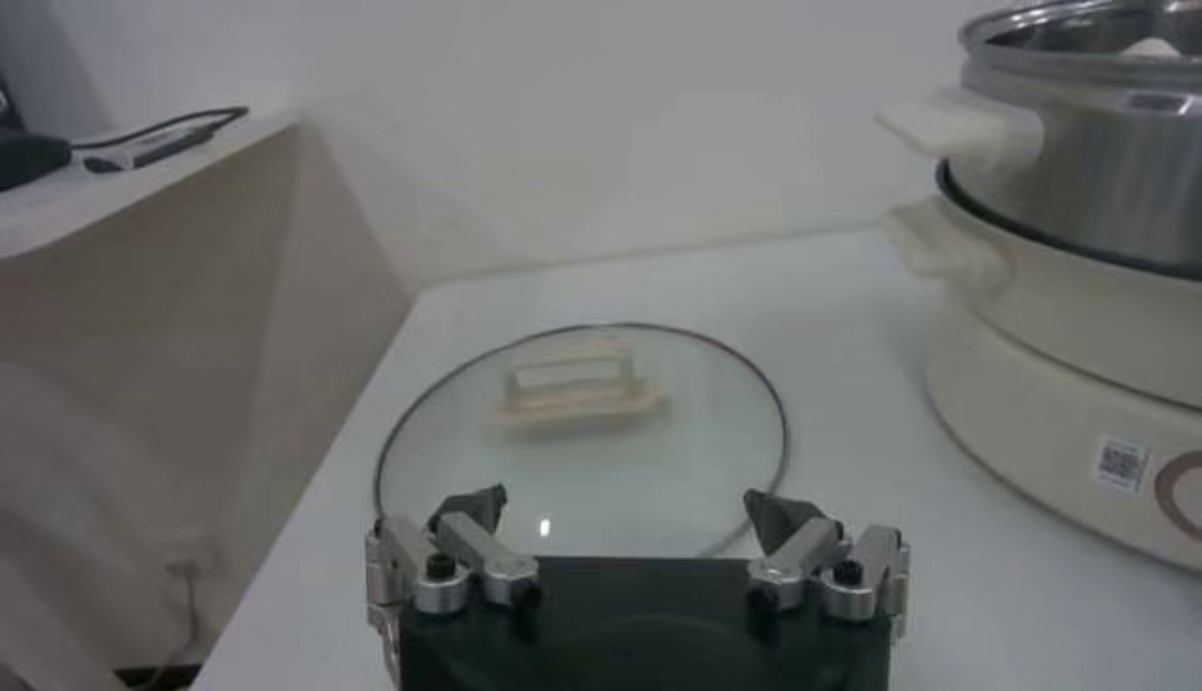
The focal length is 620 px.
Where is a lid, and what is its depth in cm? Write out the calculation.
Location: (620, 417)
Endpoints: (390, 435), (786, 443)
Size in the image = sqrt((786 - 390)^2 + (443 - 435)^2) = 396 px
True size ≈ 28.1 cm
Depth = focal length * true size / size in the image = 620 * 28.1 / 396 = 44.0 cm
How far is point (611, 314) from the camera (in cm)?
56.2
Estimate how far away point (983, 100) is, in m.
0.275
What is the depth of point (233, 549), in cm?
92.3
